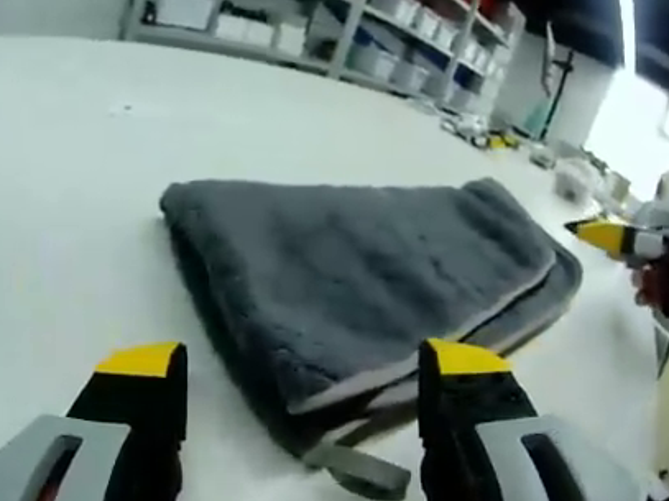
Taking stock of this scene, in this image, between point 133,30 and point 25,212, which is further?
point 133,30

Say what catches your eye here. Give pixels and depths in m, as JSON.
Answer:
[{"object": "grey towel", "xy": [359, 268], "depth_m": 0.187}, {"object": "small loop tag", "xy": [355, 470], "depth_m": 0.099}]

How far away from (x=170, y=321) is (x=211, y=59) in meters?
0.832

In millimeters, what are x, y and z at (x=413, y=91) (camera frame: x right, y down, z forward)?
(832, -1572, 3193)

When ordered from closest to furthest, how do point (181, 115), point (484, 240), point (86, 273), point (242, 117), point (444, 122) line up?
point (86, 273), point (484, 240), point (181, 115), point (242, 117), point (444, 122)

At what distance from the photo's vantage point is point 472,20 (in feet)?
9.437

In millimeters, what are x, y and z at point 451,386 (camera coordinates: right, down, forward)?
(33, 39, 88)

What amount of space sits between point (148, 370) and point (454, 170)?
23.99 inches

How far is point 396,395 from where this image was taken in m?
0.134

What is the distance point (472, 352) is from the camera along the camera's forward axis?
0.104 m

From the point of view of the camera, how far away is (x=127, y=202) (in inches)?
7.74

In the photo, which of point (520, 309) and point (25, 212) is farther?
point (520, 309)

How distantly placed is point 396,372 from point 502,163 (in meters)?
0.992

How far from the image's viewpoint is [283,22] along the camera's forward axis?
7.314 feet

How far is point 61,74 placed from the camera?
34.5 centimetres

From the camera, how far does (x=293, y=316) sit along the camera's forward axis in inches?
5.12

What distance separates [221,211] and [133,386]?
110mm

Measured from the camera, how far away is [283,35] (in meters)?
2.240
